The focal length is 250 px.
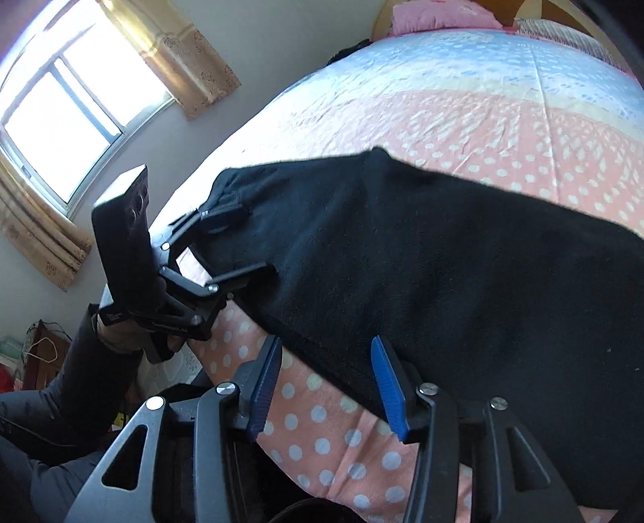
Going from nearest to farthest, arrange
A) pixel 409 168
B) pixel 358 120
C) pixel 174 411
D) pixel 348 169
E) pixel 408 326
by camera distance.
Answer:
1. pixel 174 411
2. pixel 408 326
3. pixel 409 168
4. pixel 348 169
5. pixel 358 120

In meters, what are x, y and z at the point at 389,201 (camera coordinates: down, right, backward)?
(-0.053, 0.047, -0.168)

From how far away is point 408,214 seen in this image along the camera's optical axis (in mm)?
156

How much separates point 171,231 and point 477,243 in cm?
26.4

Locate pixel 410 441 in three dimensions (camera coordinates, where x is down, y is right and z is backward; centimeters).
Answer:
(5.0, 2.6, -6.0)

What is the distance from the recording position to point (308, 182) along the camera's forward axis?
0.766ft

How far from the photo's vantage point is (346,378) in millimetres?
134

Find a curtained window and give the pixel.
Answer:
(72, 109)

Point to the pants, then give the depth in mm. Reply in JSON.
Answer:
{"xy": [442, 282], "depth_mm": 129}

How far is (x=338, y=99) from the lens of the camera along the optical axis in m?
0.393

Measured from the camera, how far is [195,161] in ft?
3.798

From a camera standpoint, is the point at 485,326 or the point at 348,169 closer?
the point at 485,326

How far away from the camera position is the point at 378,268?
0.493 feet

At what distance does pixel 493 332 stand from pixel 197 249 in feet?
0.923

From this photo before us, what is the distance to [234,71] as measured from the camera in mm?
1054

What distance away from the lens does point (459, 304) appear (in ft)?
0.386

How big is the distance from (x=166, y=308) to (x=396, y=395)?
0.159 meters

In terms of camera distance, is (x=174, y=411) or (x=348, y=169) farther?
(x=348, y=169)

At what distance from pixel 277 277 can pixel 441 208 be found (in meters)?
0.128
